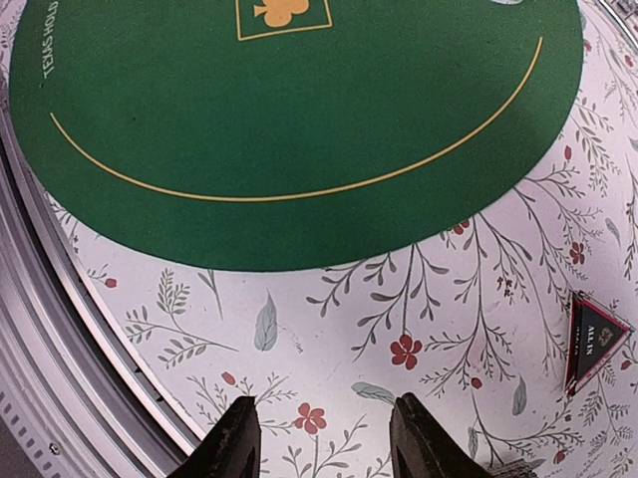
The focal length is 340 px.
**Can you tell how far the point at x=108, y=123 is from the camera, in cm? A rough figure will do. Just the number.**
17

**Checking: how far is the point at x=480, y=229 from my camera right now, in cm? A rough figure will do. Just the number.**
17

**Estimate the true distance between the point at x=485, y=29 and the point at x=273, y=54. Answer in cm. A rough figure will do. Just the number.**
13

